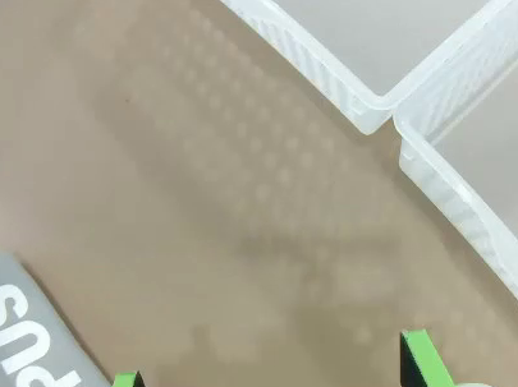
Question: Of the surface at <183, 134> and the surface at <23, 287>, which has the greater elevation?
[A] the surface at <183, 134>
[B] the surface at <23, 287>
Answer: [B] the surface at <23, 287>

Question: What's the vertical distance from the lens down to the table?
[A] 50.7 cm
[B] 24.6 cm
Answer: [B] 24.6 cm

